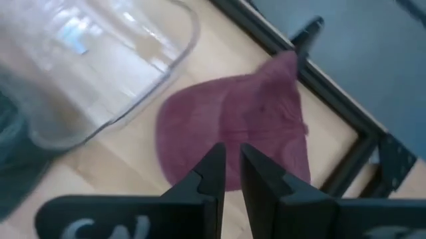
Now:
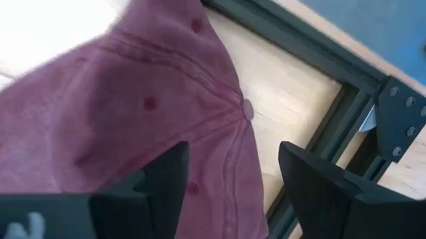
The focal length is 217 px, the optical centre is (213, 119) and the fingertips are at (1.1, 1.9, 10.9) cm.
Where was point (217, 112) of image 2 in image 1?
[290, 125]
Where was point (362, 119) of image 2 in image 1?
[370, 153]
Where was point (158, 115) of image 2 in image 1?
[263, 117]
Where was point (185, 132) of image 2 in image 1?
[272, 131]
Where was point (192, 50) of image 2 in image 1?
[287, 90]
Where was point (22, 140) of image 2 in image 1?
[204, 106]
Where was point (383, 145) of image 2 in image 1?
[385, 175]
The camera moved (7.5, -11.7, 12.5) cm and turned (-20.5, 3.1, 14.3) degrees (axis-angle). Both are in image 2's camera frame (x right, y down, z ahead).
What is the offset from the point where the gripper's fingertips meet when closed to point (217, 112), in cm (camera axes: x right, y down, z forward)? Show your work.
Match in image 1: (290, 125)
Lens distortion: small
Corrected for the turn = (290, 125) rotated by (20.5, -3.1, -14.3) degrees = (271, 27)
Parallax in y = 27 - 112 = -85 px
Pixels from centre = 27 - 119 = -92 px
Depth = (focal length × move down - pixels from centre × move ahead) / parallax = (217 × (-11.7) - (-92) × 12.5) / (-85) = (-2538.9 - (-1150)) / (-85) = -1388.9 / (-85) = 16.3 cm
Right of the camera = (x - centre x) × depth / focal length = (217 - 213) × 16.3 / 217 = 0.3 cm
Down from the camera = (y - centre y) × depth / focal length = (112 - 119) × 16.3 / 217 = -0.5 cm
From the fingertips = (right, down, depth) - fingertips = (0.3, -0.5, 16.3) - (1.1, 1.9, 10.9) = (-0.8, -2.4, 5.4) cm
Would the fingertips close on that exact spot? no
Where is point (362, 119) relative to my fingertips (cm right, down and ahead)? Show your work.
Match in image 1: (370, 153)
Lens distortion: small
Corrected for the turn = (370, 153) rotated by (20.5, -3.1, -14.3) degrees = (352, 36)
Parallax in y = 36 - 119 = -83 px
Pixels from centre = 36 - 119 = -83 px
Depth = (focal length × move down - pixels from centre × move ahead) / parallax = (217 × (-11.7) - (-83) × 12.5) / (-83) = (-2538.9 - (-1037.5)) / (-83) = -1501.4 / (-83) = 18.1 cm
Right of the camera ≈ 12.6 cm
Down from the camera ≈ 0.0 cm
From the fingertips = (right, down, depth) - fingertips = (12.6, 0.0, 18.1) - (1.1, 1.9, 10.9) = (11.5, -1.9, 7.2) cm
Would the fingertips close on that exact spot? no
